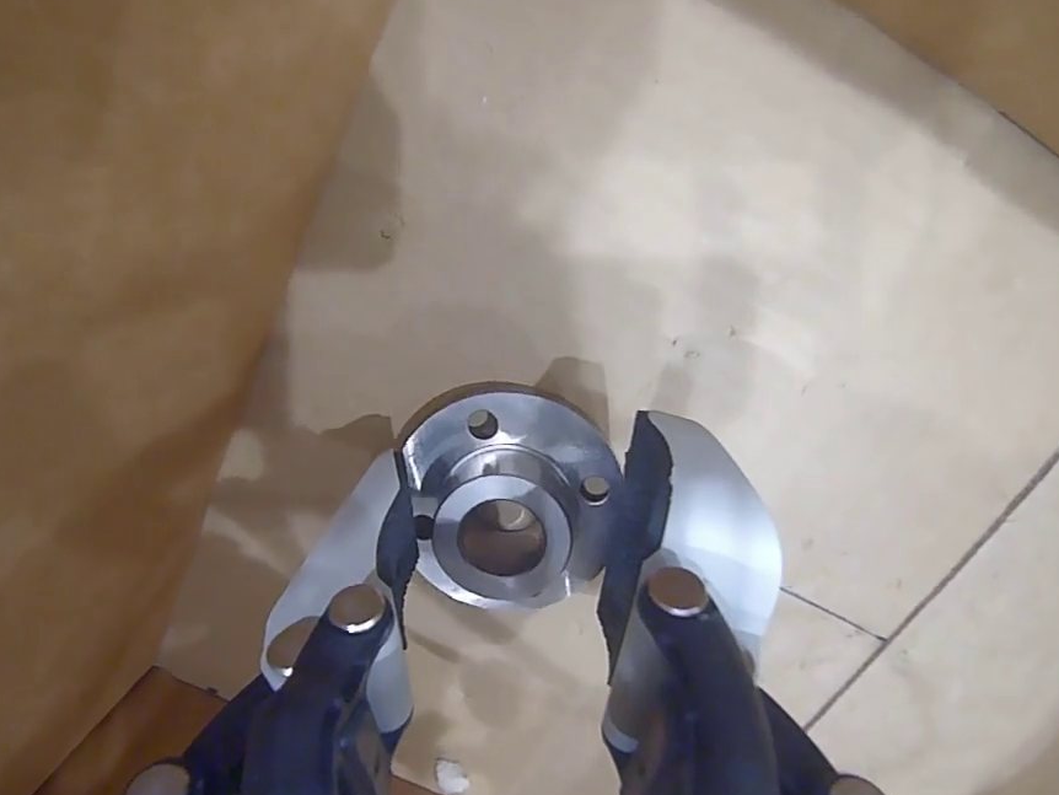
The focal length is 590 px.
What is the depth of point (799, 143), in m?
0.113
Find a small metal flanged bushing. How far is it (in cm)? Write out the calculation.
Location: (515, 481)
Opposite edges: (499, 386), (532, 606)
Size in pixels = √((532 − 499)² + (606 − 386)²) = 222 px
Real size ≈ 4.3 cm
Distance = focal length × real size / size in pixels = 590 × 4.3 / 222 = 11.4 cm
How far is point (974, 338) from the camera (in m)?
0.124
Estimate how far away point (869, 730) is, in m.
0.163
